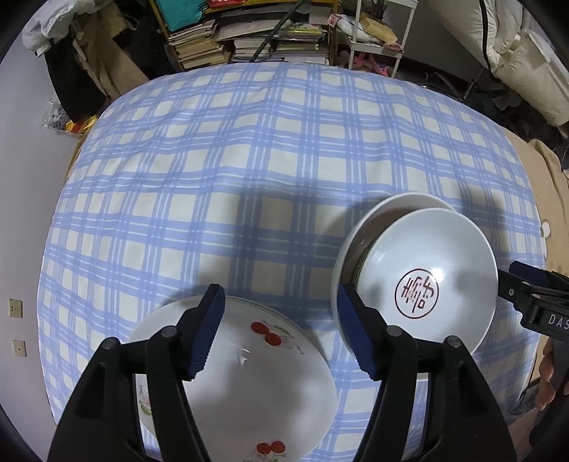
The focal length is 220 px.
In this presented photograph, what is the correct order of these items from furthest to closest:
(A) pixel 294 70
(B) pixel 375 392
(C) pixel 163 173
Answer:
1. (A) pixel 294 70
2. (C) pixel 163 173
3. (B) pixel 375 392

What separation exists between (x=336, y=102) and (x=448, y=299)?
0.256 metres

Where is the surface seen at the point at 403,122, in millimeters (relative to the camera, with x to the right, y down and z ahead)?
(158, -141, 227)

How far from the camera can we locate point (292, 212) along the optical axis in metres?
0.201

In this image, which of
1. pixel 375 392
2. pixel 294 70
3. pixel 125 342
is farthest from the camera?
pixel 294 70

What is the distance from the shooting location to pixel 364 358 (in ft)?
0.234

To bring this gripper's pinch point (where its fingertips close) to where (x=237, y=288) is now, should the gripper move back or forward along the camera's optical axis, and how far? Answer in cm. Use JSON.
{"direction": "forward", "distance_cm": 5.4}

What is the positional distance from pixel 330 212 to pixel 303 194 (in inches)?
1.21

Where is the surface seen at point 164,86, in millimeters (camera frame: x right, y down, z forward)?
(-210, -261, 288)

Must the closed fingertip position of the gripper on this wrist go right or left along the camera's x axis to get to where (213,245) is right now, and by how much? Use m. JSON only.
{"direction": "left", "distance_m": 0.061}

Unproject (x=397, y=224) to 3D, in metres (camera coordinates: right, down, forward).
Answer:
(0.072, -0.005, 0.122)

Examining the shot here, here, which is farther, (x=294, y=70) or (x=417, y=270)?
(x=294, y=70)

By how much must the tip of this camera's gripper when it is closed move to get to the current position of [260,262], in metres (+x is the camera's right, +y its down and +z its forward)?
(-0.018, -0.008, 0.059)

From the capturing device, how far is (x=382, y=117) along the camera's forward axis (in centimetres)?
23.2

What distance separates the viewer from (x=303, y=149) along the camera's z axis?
8.72 inches

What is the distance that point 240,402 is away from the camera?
151mm

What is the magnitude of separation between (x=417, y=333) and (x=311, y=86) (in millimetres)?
311

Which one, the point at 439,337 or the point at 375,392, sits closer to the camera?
the point at 439,337

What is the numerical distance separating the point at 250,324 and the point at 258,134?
19.1 centimetres

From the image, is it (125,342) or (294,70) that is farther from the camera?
(294,70)

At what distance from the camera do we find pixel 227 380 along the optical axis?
157 millimetres

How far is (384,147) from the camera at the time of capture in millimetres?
216

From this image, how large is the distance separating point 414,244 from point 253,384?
17.3cm

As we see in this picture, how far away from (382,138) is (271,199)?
5.93 inches

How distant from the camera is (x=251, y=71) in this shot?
0.273m

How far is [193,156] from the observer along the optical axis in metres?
0.227

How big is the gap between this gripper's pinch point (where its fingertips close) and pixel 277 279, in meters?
0.056
